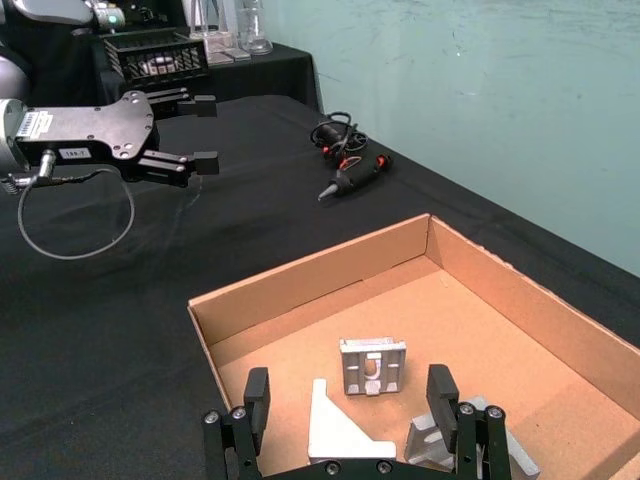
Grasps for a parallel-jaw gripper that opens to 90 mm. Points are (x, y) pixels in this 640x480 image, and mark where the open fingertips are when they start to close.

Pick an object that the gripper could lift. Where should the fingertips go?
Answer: [[319, 345], [436, 399]]

